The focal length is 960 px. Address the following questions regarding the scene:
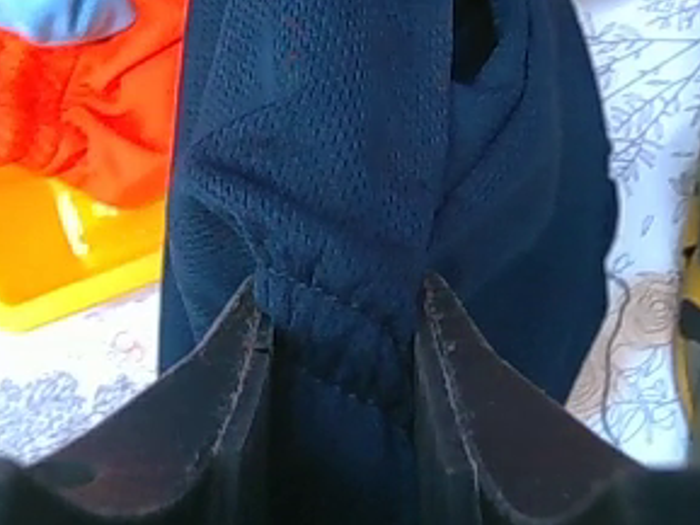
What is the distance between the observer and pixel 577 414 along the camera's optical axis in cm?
39.0

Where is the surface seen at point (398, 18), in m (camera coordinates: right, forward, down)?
(0.007, 0.129, -0.034)

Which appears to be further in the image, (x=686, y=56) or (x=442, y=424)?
(x=686, y=56)

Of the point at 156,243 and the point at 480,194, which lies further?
the point at 156,243

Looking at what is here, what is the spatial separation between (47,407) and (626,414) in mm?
263

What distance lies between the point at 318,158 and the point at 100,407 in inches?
13.96

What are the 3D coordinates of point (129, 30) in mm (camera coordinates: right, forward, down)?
(-87, 369, -92)

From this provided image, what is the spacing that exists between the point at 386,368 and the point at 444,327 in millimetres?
15

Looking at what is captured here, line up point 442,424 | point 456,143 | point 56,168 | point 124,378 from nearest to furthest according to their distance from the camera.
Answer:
point 442,424 < point 456,143 < point 56,168 < point 124,378

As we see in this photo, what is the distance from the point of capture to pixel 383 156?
0.125 m

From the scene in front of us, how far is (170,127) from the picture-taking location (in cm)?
37.9

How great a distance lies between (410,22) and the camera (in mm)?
131

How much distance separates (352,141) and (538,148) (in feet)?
0.183

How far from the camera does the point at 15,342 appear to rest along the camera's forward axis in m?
0.456

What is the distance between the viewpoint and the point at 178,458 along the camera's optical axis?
8.1 centimetres

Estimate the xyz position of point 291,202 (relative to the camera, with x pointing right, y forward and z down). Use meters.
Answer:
(-0.007, 0.122, -0.008)

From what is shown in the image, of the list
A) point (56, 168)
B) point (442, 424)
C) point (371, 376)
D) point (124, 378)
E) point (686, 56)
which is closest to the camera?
point (442, 424)

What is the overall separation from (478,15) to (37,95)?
0.272m

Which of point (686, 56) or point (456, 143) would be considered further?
point (686, 56)

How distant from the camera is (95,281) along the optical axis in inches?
14.59

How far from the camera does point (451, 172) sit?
0.489 ft

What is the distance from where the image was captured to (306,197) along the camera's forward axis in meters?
0.122

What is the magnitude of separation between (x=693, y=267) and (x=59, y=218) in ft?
0.880
